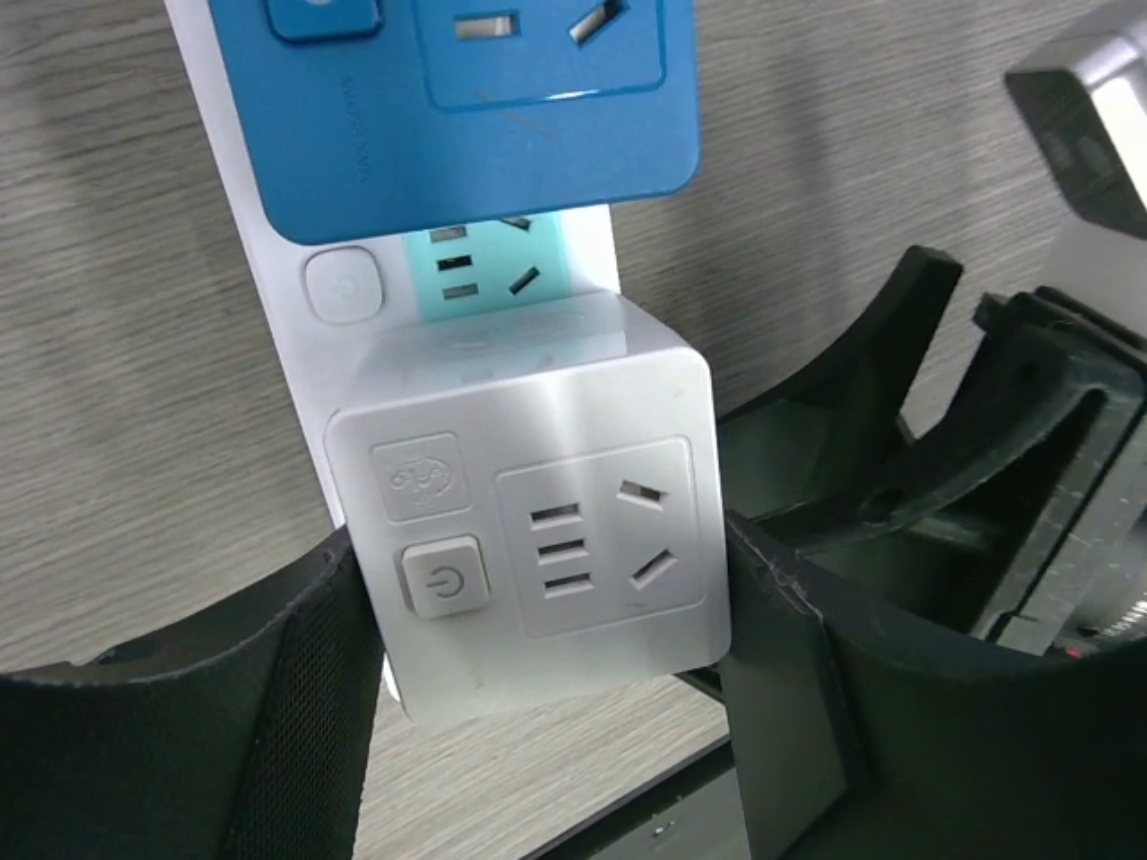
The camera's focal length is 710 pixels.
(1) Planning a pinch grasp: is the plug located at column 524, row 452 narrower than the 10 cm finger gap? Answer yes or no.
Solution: Yes
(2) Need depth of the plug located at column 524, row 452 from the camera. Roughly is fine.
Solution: 11 cm
